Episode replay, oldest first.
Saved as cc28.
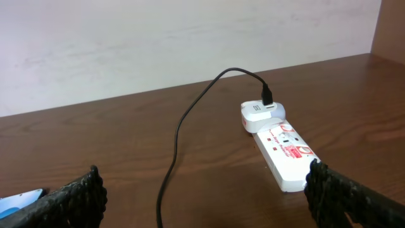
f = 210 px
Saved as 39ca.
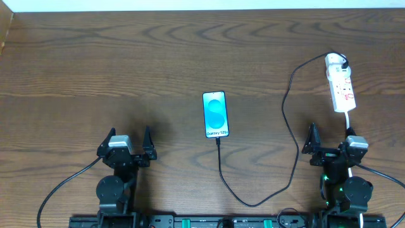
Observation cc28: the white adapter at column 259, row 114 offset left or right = right 9 centimetres
